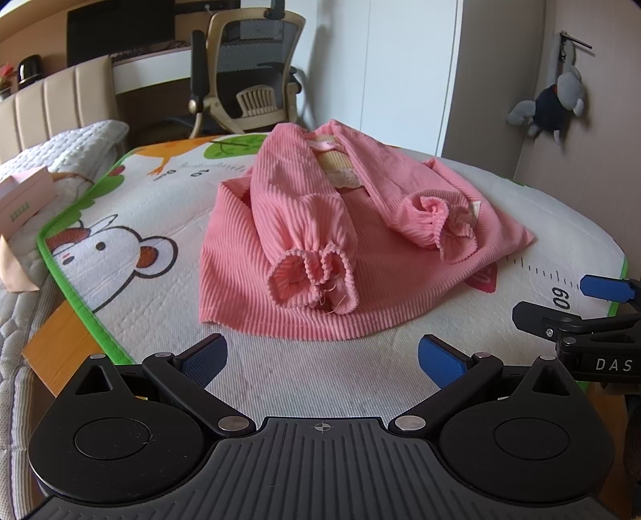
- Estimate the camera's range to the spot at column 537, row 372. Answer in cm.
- 7.0 cm.
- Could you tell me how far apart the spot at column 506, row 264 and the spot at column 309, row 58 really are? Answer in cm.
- 133.1 cm.
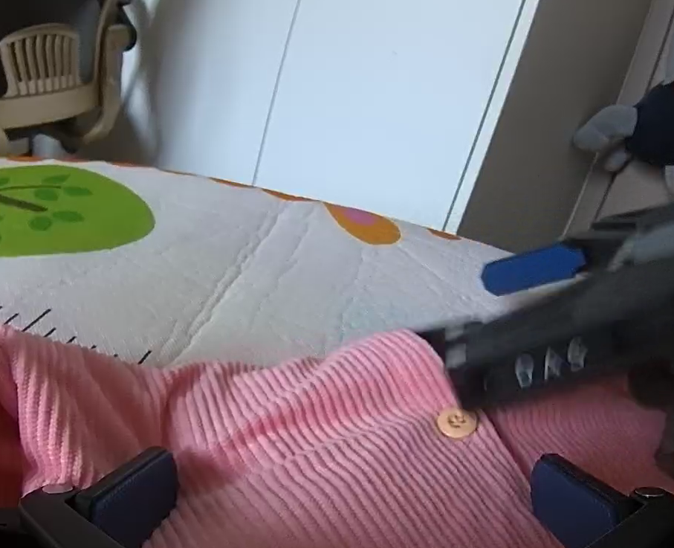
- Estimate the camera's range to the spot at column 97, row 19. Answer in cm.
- 94.5 cm.
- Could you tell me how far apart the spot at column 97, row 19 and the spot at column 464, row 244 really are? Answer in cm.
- 93.5 cm.
